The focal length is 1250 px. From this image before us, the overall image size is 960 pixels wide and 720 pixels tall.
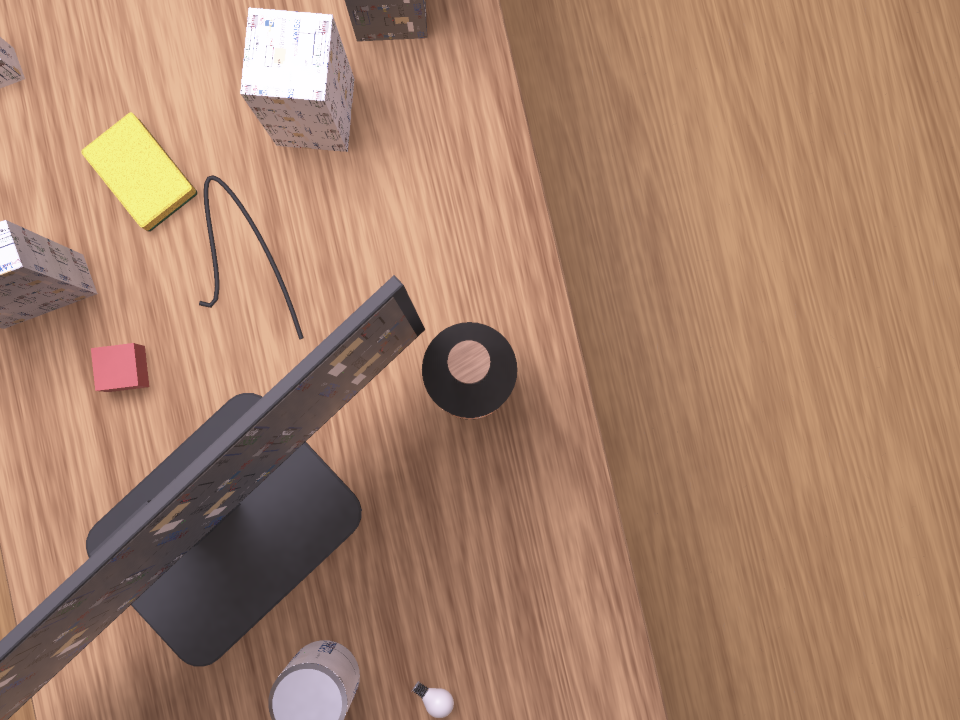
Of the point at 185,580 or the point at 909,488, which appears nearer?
the point at 185,580

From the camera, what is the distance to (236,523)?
3.799 feet

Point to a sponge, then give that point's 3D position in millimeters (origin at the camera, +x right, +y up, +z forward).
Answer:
[139,172], at (-316, 174, 1157)

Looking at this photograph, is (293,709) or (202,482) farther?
(293,709)

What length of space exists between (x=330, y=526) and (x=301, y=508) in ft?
0.104

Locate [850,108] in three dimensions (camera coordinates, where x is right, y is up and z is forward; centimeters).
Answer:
(54.7, 37.1, 184.1)

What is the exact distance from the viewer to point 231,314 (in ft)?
3.868

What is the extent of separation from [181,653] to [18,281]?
0.373m

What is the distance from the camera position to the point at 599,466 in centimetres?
117.2

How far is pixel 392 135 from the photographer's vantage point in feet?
3.902

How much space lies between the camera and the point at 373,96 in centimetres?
119.1

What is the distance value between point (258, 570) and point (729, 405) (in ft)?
2.889

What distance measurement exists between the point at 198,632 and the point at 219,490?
35.9cm

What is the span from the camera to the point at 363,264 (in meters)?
1.182

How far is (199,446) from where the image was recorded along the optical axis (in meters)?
1.162

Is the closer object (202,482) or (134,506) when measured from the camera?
(202,482)

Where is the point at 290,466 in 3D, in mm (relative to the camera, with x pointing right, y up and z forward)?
(-176, -99, 1161)

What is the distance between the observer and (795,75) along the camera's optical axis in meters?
1.844

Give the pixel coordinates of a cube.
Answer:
(120, 367)
